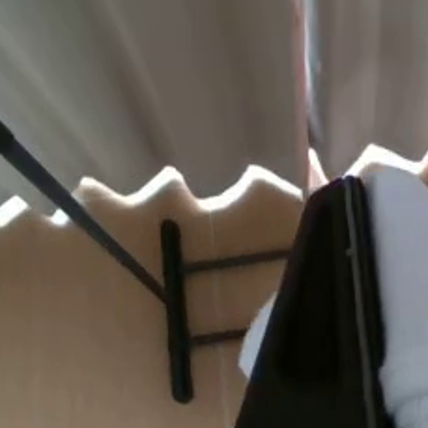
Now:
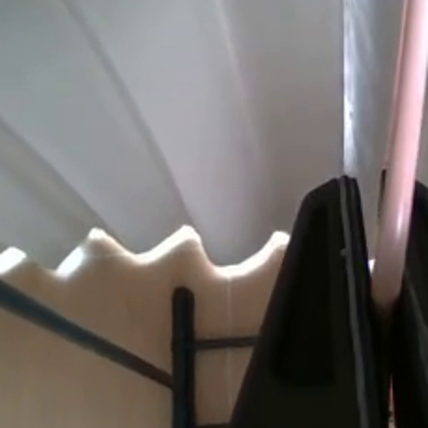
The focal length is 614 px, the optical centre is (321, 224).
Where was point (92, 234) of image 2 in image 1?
[83, 182]
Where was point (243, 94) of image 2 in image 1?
[211, 23]
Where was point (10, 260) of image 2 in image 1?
[12, 210]
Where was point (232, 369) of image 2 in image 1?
[219, 287]
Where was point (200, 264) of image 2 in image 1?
[185, 199]
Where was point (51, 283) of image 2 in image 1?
[48, 228]
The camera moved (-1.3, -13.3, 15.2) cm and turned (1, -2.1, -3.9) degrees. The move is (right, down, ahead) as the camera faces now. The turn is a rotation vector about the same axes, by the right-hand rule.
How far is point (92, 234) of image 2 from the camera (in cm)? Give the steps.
Match in image 1: (83, 182)
Lens distortion: small
With the camera's turn undone = (83, 182) rotated by (-1, 2.1, 3.9) degrees = (112, 178)
Disparity in y = 178 - 234 = -56 px
Pixels from centre = 178 - 224 = -46 px
Depth = (focal length * move down - pixels from centre * move ahead) / disparity = (614 * (-13.3) - (-46) * 15.2) / (-56) = (-8166.2 - (-699.2)) / (-56) = -7467 / (-56) = 133.3 cm
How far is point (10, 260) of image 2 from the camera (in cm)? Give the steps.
Match in image 1: (12, 210)
Lens distortion: small
With the camera's turn undone = (12, 210) rotated by (-1, 2.1, 3.9) degrees = (41, 201)
Disparity in y = 201 - 260 = -59 px
Pixels from centre = 201 - 224 = -23 px
Depth = (focal length * move down - pixels from centre * move ahead) / disparity = (614 * (-13.3) - (-23) * 15.2) / (-59) = (-8166.2 - (-349.6)) / (-59) = -7816.6 / (-59) = 132.5 cm
